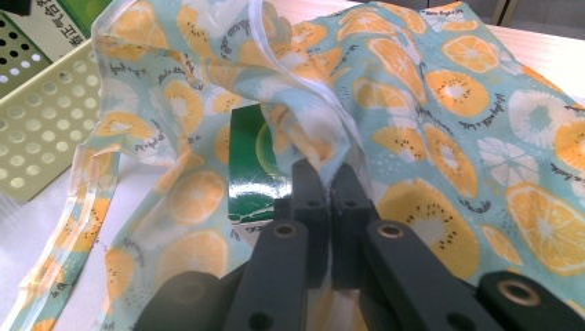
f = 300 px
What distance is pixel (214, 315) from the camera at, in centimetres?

5.1 cm.

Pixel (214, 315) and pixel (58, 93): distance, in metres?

0.289 m.

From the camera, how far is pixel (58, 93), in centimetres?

25.4 cm.

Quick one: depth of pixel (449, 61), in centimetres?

24.8 cm.

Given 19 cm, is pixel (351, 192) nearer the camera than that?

Yes.

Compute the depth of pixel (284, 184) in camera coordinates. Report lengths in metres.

0.122 m.

